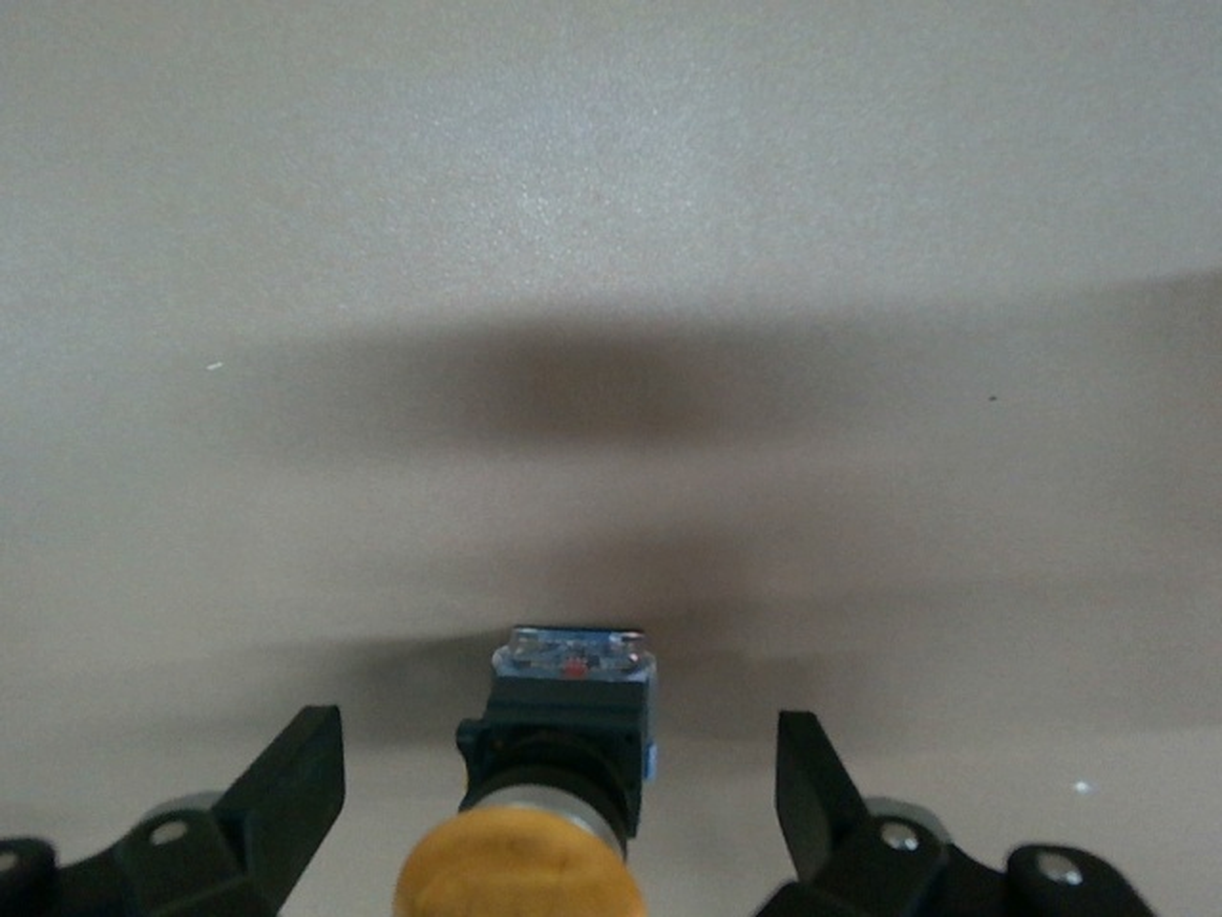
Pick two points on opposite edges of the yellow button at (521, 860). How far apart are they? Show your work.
Actual span ~ 3.4 cm
Endpoints: (405, 860), (623, 860)
Apparent span = 623 - 405 = 218 px
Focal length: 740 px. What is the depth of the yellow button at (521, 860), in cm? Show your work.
Depth = focal length * actual span / apparent span = 740 * 3.4 / 218 = 11.5 cm
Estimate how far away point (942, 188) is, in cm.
15.8
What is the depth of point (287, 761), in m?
0.126
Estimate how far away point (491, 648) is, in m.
0.184
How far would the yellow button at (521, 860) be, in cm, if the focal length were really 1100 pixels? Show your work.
Depth = focal length * actual span / apparent span = 1100 * 3.4 / 218 = 17.2 cm
